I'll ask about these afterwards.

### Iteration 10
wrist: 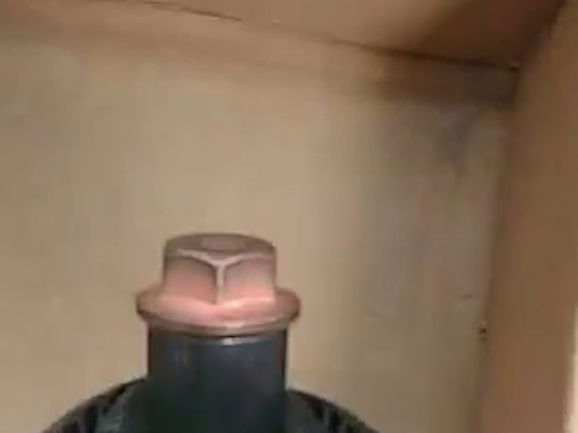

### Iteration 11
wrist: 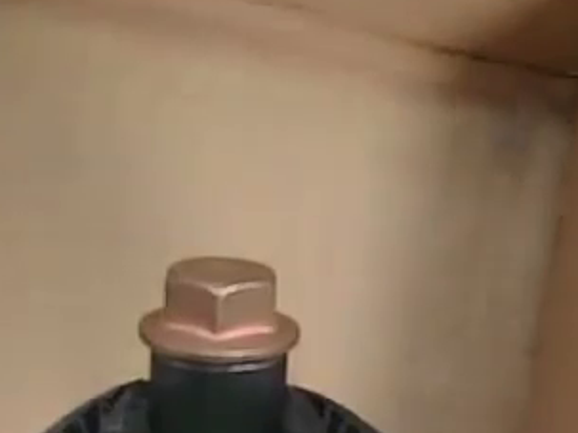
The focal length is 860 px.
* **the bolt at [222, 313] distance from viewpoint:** 10.9 centimetres
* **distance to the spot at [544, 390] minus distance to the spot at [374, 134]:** -2.9 centimetres
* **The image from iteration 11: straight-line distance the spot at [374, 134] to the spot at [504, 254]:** 4.2 centimetres
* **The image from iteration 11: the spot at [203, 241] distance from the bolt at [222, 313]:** 9.2 centimetres
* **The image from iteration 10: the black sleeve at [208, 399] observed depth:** 10.9 centimetres
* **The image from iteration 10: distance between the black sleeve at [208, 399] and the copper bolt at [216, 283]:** 1.5 centimetres
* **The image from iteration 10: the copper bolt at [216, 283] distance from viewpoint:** 10.7 centimetres
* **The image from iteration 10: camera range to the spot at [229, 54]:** 22.5 centimetres
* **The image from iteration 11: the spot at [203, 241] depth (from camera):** 20.0 centimetres
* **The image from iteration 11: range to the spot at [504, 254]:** 19.8 centimetres
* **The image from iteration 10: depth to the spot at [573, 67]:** 17.4 centimetres
